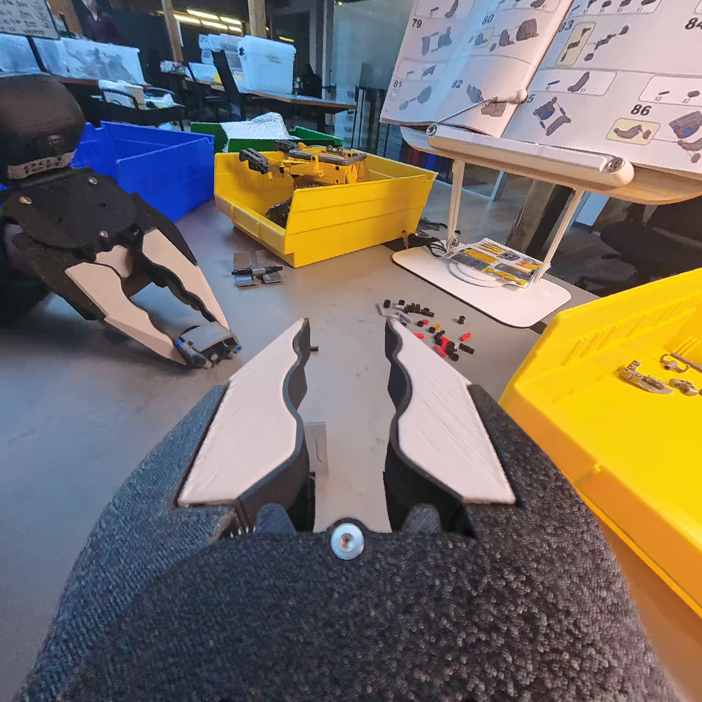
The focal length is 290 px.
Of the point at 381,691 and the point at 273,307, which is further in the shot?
the point at 273,307

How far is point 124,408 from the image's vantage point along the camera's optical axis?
0.717ft

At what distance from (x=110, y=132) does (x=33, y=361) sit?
560 mm

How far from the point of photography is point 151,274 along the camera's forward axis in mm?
268

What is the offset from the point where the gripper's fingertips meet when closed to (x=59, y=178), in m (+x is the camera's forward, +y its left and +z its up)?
(0.061, 0.211, 0.110)

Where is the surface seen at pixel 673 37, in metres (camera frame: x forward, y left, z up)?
(0.235, -0.257, 0.250)

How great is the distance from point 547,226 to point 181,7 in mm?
6978

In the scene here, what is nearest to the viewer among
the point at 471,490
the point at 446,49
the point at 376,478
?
the point at 471,490

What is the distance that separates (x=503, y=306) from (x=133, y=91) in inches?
90.65

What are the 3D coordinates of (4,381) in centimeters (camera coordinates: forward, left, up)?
(22.7, 26.7, -2.4)

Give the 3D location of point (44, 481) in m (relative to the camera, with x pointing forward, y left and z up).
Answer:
(0.176, 0.184, -0.078)

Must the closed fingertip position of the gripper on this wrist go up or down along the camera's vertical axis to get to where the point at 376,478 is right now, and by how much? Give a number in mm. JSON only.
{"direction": "down", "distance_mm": 99}

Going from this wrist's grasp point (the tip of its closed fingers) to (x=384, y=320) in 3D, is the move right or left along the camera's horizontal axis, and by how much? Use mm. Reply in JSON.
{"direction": "right", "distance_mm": 38}

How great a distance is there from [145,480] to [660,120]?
40.8 cm

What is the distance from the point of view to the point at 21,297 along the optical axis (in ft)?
0.946

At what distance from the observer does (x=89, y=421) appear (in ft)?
0.684

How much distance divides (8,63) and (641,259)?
3673mm

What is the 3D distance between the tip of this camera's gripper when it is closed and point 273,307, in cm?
20.5

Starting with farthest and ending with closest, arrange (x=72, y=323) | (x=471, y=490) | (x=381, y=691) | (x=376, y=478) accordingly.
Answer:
(x=72, y=323)
(x=376, y=478)
(x=471, y=490)
(x=381, y=691)

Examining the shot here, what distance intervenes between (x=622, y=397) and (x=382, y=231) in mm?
373

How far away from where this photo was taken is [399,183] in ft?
1.419

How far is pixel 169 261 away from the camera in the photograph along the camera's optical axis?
0.247 m

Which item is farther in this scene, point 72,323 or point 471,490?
point 72,323

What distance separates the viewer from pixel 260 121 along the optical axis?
686 mm

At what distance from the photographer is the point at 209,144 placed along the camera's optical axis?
0.544 metres

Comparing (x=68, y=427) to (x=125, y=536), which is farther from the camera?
(x=68, y=427)

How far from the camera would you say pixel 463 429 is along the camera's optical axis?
0.256ft
